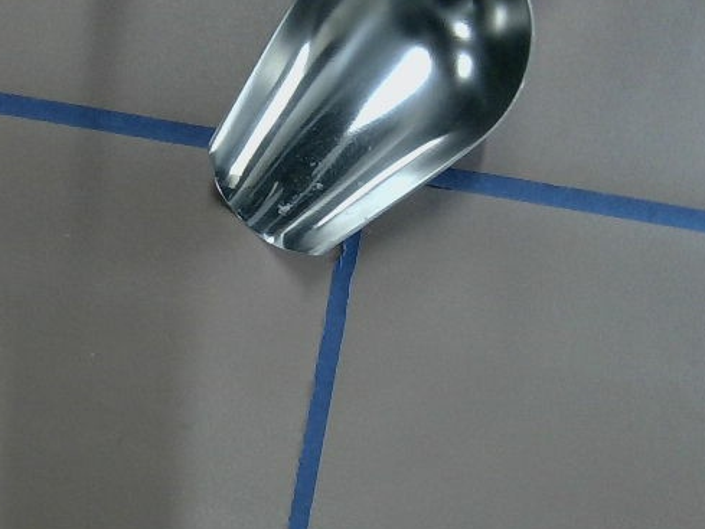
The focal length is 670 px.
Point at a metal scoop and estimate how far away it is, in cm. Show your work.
Position in the image: (377, 87)
Endpoints: (278, 25), (467, 152)
Apparent size = √((467 - 278)² + (152 - 25)²) = 228 px
Real size ≈ 9.7 cm
Distance from the camera = focal length · real size / apparent size = 670 · 9.7 / 228 = 28.5 cm
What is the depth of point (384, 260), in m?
0.320
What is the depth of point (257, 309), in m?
0.323
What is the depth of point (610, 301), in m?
0.320
